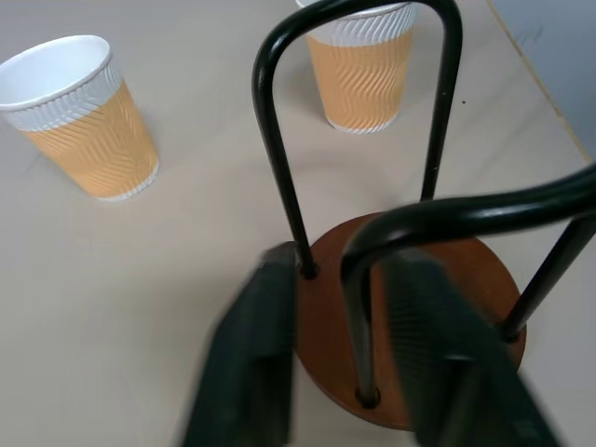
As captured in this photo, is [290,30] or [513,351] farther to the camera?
[513,351]

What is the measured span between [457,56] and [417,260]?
6.9 centimetres

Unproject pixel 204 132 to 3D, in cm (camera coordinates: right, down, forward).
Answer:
(-7.3, -7.2, 28.7)

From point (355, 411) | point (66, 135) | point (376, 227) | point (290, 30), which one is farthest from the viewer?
point (66, 135)

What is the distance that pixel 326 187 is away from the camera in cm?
23.2

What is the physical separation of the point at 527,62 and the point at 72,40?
12.71 inches

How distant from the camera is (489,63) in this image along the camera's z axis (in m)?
0.285

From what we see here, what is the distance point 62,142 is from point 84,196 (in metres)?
0.064

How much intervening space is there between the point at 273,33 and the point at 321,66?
147mm

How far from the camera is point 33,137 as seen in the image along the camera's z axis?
0.672ft

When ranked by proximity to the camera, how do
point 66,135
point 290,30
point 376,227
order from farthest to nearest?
point 66,135 > point 290,30 > point 376,227

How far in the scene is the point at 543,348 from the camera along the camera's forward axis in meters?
0.154

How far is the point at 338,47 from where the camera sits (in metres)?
0.210

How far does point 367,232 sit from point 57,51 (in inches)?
10.16

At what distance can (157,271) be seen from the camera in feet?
0.691

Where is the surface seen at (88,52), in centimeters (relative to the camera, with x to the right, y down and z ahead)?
(-13.2, -10.9, 22.7)

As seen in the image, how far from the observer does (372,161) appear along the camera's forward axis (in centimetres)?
24.1

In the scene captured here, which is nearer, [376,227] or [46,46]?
[376,227]

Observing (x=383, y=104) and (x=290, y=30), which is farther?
(x=383, y=104)

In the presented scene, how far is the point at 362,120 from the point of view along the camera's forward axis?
251 mm

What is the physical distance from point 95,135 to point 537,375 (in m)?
0.253

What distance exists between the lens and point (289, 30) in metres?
0.091

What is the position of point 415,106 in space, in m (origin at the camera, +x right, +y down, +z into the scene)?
(0.086, -0.087, 0.268)
